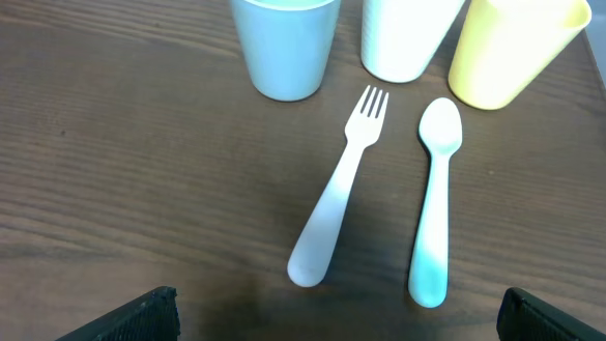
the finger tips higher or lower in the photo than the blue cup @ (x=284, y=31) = lower
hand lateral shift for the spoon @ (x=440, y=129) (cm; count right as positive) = 8.1
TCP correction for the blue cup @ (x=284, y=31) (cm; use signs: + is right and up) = -2.9, 6.8
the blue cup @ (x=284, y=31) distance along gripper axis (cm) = 14.8
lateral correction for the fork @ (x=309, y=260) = left
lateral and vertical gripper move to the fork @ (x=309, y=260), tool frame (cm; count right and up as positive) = -1.3, -5.1
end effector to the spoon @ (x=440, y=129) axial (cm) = 17.6
